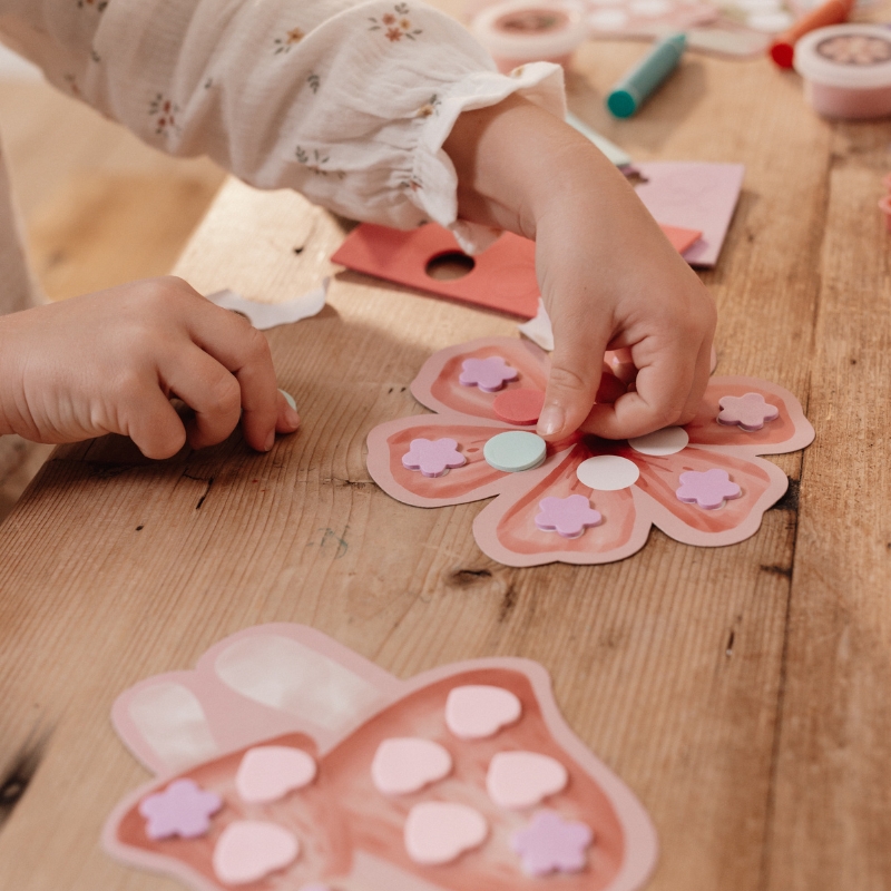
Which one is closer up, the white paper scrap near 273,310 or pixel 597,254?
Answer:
pixel 597,254
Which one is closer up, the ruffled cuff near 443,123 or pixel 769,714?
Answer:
pixel 769,714
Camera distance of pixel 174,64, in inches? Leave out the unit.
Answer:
21.6
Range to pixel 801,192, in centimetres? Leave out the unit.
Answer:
57.4
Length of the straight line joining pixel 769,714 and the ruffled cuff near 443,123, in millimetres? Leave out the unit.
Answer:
239
